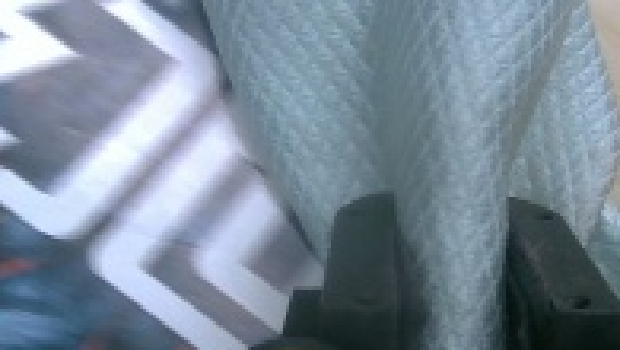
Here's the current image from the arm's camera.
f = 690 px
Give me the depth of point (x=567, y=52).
9.8 cm.

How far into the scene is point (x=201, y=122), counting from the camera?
11.6 cm.

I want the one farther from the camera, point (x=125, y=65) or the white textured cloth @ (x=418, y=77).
Point (x=125, y=65).

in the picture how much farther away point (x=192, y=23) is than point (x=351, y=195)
2.8 cm.

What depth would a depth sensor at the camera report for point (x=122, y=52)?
11.9 cm.

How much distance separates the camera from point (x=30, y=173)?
11.1 cm.

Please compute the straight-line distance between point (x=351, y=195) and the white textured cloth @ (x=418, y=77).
1.9 cm.

